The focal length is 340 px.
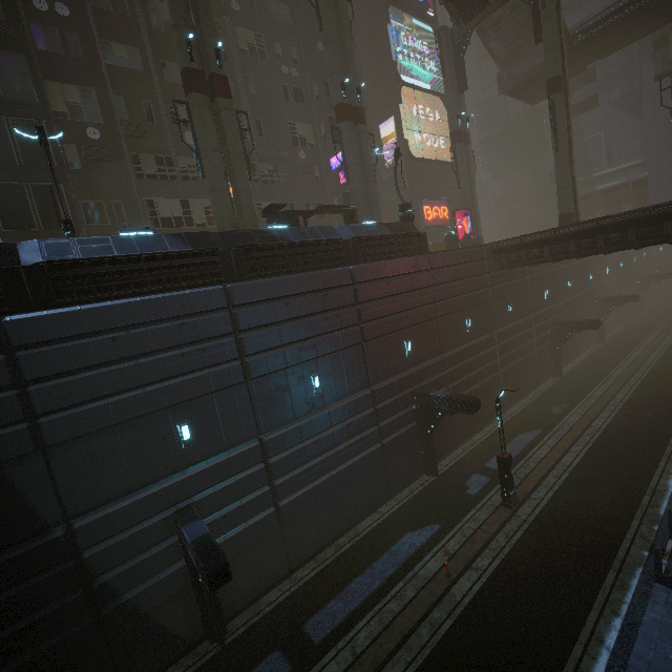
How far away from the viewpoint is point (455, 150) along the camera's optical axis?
94.0ft

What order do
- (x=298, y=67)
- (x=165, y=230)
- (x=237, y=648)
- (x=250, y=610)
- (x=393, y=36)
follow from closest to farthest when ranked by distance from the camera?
(x=237, y=648), (x=250, y=610), (x=165, y=230), (x=298, y=67), (x=393, y=36)

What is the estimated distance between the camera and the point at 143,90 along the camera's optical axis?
20391mm

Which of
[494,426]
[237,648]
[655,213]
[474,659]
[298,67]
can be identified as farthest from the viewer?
[298,67]

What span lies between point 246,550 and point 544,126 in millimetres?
64095

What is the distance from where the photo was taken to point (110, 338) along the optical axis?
10.0 m

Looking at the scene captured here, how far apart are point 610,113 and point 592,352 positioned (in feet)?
88.2

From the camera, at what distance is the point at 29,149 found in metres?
16.3

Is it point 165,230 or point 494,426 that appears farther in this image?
point 494,426

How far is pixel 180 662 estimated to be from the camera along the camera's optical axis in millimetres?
11125

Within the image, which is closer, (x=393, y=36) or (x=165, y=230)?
(x=165, y=230)

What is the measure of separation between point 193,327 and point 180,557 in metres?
7.64

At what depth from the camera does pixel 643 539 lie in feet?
40.5

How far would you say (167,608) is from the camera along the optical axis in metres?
11.1

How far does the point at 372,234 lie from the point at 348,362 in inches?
267

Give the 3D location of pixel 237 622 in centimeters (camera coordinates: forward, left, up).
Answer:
(1214, 355, -1034)

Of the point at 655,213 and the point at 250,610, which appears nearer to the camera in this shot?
the point at 250,610

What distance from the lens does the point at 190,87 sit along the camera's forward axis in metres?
15.5

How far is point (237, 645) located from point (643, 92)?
52501mm

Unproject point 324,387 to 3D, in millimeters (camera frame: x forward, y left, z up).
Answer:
(14969, 491, -2315)

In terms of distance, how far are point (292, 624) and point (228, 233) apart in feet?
47.4

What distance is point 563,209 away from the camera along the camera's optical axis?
2398 centimetres

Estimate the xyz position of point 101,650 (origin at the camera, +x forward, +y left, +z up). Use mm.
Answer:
(10023, 7001, -9381)
